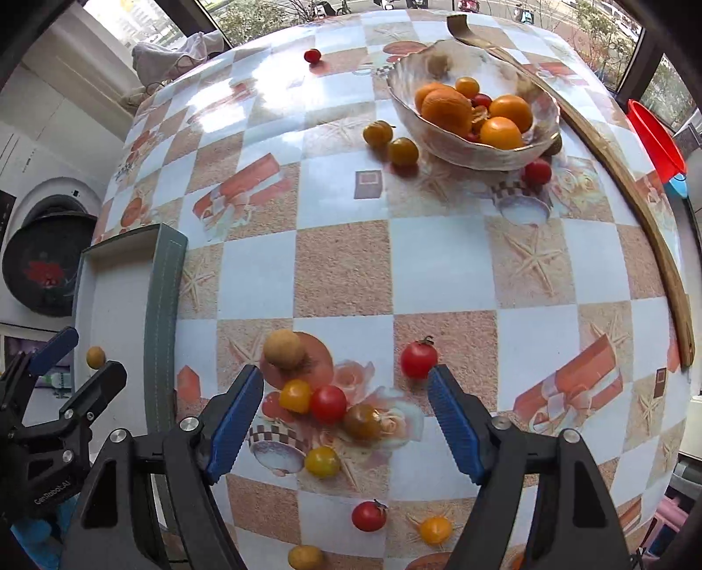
[request] Which one is closer up, the spot at (305, 460) or the spot at (265, 147)?
[reply] The spot at (305, 460).
[request] Depth to the spot at (382, 487), please.
[reply] 147mm.
[request] Is the spot at (485, 322) nearer the camera than the spot at (314, 308) is?
[reply] Yes.
[request] Work out how far the spot at (448, 226) is from the camera's viewpoint.
[reply] 165mm.
[request] Is the spot at (377, 211) more distant from the camera than 110mm?
[reply] Yes.
[request] I'm wondering how far the spot at (448, 226) is from the spot at (382, 487).
[reply] 181mm.
[request] Taking depth into account, what's the distance between the spot at (265, 147) and the spot at (314, 308)?
[reply] 160mm.
